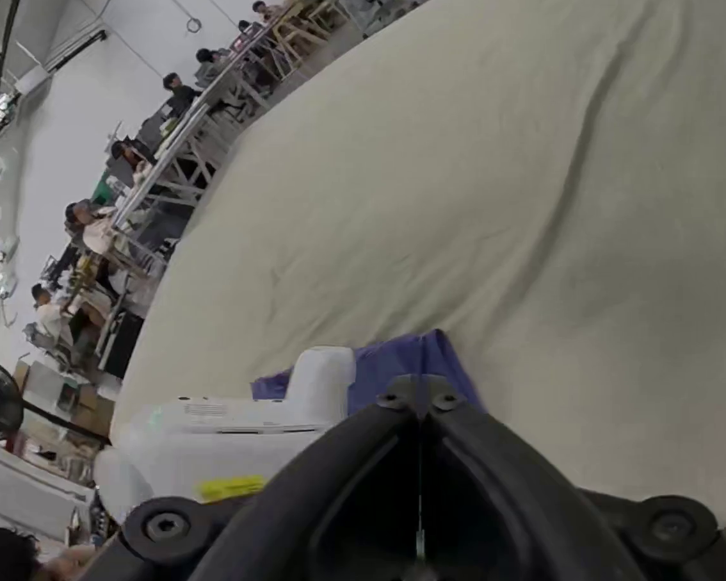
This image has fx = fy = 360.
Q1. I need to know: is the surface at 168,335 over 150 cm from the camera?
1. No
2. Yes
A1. 1

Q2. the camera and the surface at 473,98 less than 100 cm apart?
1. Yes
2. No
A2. 1

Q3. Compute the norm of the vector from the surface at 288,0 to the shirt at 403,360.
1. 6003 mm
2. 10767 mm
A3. 1

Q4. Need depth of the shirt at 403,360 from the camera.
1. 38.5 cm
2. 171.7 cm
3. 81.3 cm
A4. 1

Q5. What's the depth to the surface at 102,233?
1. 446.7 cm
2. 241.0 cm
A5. 2

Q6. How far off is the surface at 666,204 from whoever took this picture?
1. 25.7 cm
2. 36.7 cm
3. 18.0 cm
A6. 1

